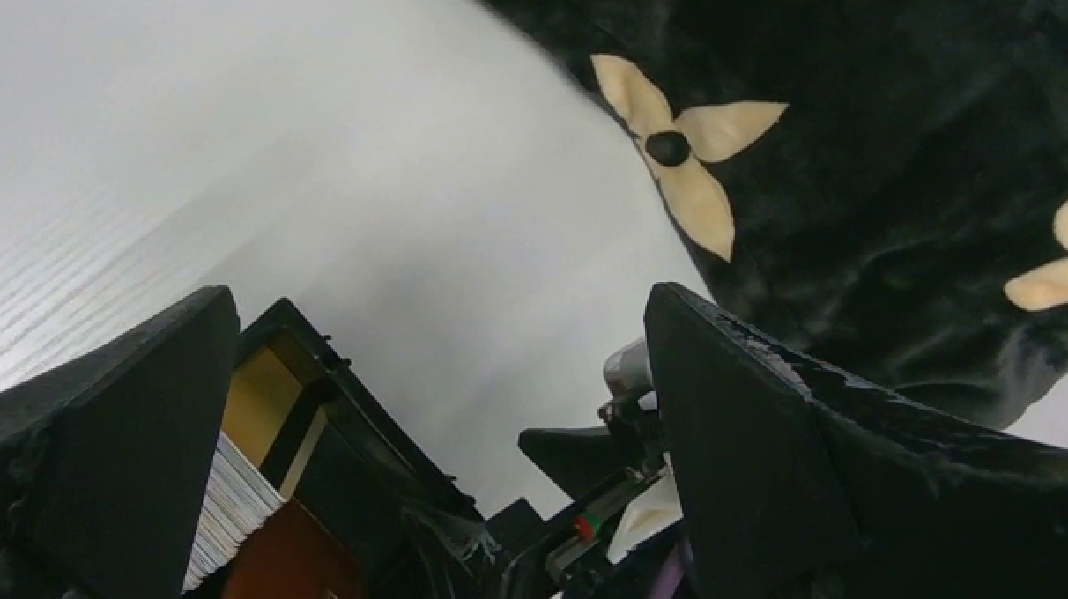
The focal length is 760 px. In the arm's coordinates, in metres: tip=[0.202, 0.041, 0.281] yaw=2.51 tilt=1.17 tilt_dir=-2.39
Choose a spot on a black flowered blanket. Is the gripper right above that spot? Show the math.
Black flowered blanket: at (839, 48)
Spot straight below the gripper: (234, 364)
Error right in the picture: about 0.284 m
Error up in the picture: about 0.162 m
Picture right, in the arm's axes = (cos(yaw), sin(yaw)) = (cos(2.51), sin(2.51)) = (-0.807, 0.590)
Picture up, in the arm's axes = (-sin(yaw), cos(yaw)) = (-0.590, -0.807)
Move = error right * picture right + error up * picture up = 0.284 * (-0.807, 0.590) + 0.162 * (-0.590, -0.807) = (-0.325, 0.037) m
Target = tip + move = (0.202, 0.041) + (-0.325, 0.037) = (-0.123, 0.078) m
Length of the move = sqrt((-0.325)^2 + 0.037^2) = 0.327 m
Lined up (within 0.02 m)? 0.327 >= 0.02, so no
